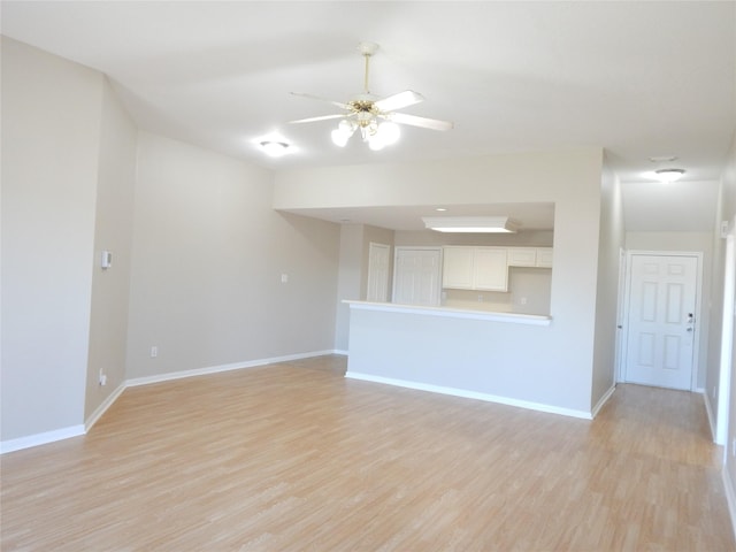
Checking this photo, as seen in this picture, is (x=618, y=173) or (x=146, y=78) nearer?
(x=146, y=78)

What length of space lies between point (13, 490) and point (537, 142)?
4872 mm

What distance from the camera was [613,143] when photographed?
15.5 ft

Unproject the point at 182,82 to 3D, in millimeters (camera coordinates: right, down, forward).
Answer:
(-1412, -1473, 3820)

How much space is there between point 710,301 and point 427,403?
408cm

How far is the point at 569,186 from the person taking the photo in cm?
509

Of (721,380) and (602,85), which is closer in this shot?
(602,85)

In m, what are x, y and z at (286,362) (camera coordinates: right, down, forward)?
(-1.17, 1.25, 7.26)

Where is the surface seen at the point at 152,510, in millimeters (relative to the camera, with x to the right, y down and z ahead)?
(-1162, 1261, 2707)

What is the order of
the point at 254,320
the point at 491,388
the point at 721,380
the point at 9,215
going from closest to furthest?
the point at 9,215 → the point at 721,380 → the point at 491,388 → the point at 254,320

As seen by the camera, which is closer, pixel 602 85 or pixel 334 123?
pixel 602 85

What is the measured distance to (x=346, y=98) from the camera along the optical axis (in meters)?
4.00

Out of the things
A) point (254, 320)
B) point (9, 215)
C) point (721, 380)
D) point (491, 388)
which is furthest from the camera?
point (254, 320)

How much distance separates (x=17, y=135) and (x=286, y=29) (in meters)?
1.97

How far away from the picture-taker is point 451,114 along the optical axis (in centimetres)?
420

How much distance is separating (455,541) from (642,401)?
14.6 feet

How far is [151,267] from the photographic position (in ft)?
18.0

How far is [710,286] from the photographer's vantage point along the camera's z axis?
22.0ft

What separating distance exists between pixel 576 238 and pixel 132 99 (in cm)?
431

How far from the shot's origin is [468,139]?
4.91 m

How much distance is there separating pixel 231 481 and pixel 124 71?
297cm

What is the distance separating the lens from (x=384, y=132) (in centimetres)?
323

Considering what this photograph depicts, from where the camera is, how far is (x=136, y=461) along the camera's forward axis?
132 inches
